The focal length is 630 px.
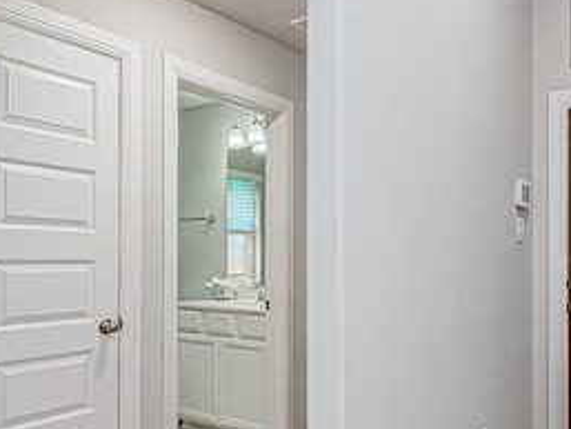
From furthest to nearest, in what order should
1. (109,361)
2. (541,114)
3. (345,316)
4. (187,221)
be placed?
(187,221) > (541,114) > (109,361) > (345,316)

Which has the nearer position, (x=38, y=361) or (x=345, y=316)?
(x=345, y=316)

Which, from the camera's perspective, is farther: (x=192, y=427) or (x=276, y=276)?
(x=192, y=427)

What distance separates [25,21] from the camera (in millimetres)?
2385

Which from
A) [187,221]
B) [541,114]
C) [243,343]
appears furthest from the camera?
[187,221]

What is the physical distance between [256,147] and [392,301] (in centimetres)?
344

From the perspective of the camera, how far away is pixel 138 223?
2741 mm

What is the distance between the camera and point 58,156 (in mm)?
2469

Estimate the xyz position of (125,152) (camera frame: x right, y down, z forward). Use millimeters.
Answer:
(-655, -250, 2701)

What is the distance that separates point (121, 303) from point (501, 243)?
168 cm

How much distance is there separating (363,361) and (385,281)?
0.26m

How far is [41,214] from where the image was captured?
2401mm

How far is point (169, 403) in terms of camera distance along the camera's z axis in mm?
2871

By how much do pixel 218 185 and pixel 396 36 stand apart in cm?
323

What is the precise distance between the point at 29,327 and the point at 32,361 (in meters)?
0.12

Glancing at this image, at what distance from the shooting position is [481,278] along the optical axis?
259cm

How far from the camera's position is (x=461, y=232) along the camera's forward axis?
2.41 m

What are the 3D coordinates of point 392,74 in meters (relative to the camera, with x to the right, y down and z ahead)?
(0.33, -0.42, 1.95)

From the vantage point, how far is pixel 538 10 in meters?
3.34

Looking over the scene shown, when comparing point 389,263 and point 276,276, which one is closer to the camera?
point 389,263

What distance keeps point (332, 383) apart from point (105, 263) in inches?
51.5

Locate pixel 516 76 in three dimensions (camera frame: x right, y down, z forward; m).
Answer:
(1.15, -0.67, 3.09)
